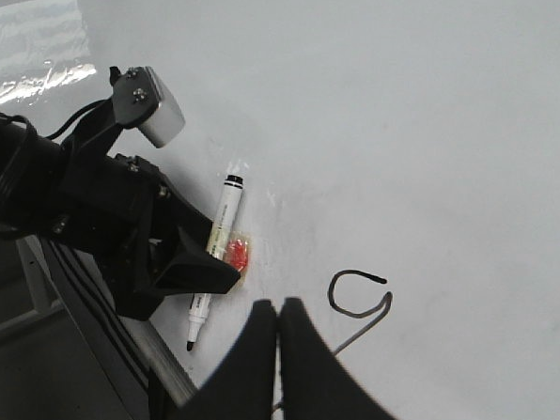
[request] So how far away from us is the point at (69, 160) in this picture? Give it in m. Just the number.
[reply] 0.271
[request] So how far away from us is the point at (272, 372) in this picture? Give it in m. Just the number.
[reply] 0.089
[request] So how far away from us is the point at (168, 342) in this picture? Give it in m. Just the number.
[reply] 0.384
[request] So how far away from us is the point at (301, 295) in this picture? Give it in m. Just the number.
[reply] 0.340
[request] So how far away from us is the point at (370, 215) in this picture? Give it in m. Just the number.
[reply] 0.330
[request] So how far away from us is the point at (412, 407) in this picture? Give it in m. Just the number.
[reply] 0.289
